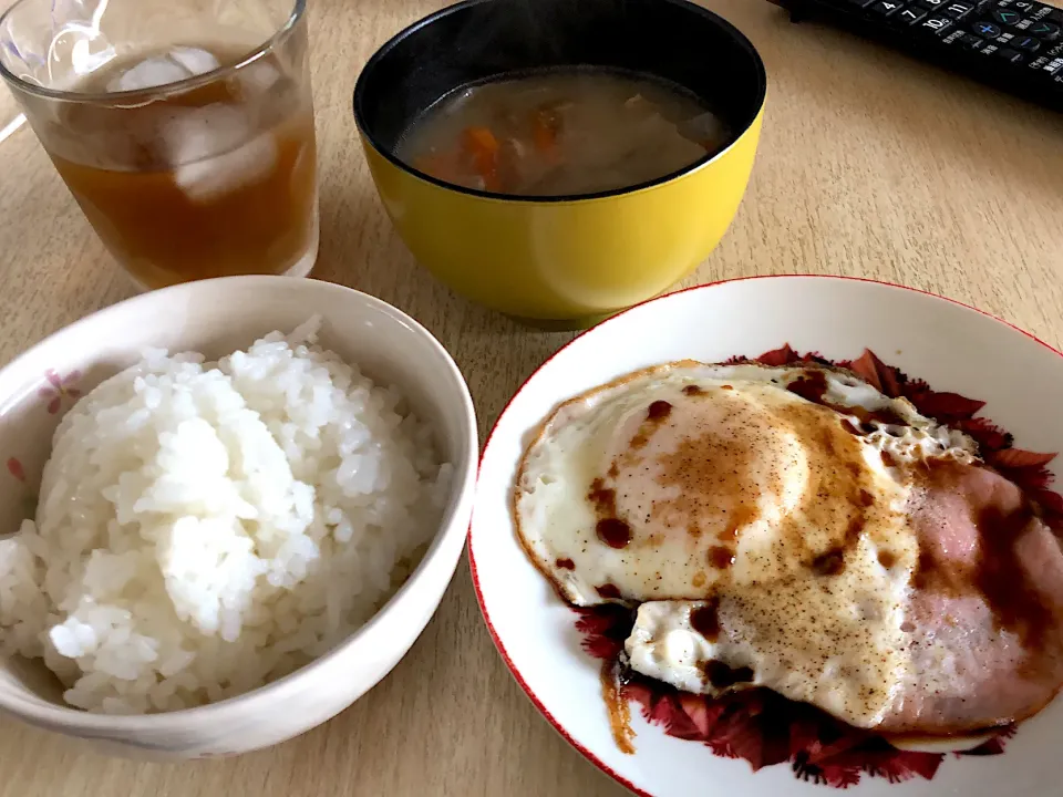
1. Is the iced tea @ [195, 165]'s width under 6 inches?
yep
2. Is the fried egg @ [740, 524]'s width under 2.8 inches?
nope
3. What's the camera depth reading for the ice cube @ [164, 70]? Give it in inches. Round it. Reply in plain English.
The distance from the camera to the ice cube @ [164, 70] is 13 inches.
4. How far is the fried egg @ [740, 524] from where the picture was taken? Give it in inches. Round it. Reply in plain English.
Seen from the camera, the fried egg @ [740, 524] lies at a depth of 11 inches.
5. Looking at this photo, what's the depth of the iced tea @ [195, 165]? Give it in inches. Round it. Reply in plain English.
Relative to the camera, the iced tea @ [195, 165] sits at a depth of 12 inches.
